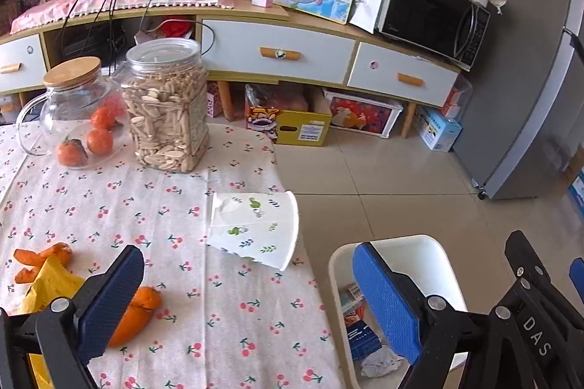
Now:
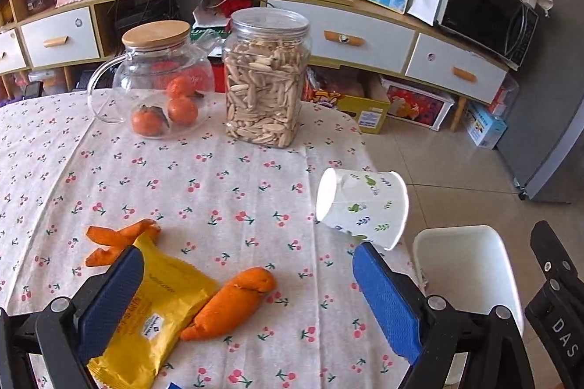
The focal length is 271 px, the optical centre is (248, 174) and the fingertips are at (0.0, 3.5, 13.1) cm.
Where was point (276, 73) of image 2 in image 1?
[165, 104]
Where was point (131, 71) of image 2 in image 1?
[51, 109]
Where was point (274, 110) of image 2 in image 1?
[173, 138]
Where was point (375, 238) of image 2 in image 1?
[263, 259]
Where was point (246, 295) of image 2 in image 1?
[135, 311]
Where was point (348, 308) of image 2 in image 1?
[236, 327]
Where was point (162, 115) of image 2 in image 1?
[81, 147]
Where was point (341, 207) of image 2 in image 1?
[221, 230]
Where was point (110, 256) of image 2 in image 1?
[33, 274]
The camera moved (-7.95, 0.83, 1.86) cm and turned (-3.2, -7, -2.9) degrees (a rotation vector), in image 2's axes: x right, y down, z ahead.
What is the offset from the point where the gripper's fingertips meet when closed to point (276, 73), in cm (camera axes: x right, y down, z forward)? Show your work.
Same point in image 1: (165, 104)
Lens distortion: too large to triangulate
Estimated depth ≈ 25.7 cm
Right of the camera ≈ 2.8 cm
Down from the camera ≈ -10.1 cm
Offset = (right, down, depth) − fingertips = (2.8, -10.1, 25.7) − (0.0, 3.5, 13.1) = (2.8, -13.6, 12.6) cm
Is that point where the fingertips would close? no
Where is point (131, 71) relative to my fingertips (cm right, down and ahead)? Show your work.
Same point in image 1: (51, 109)
Lens distortion: too large to triangulate
Estimated depth ≈ 28.7 cm
Right of the camera ≈ -14.0 cm
Down from the camera ≈ -12.4 cm
Offset = (right, down, depth) − fingertips = (-14.0, -12.4, 28.7) − (0.0, 3.5, 13.1) = (-14.0, -15.9, 15.6) cm
Is that point where the fingertips would close? no
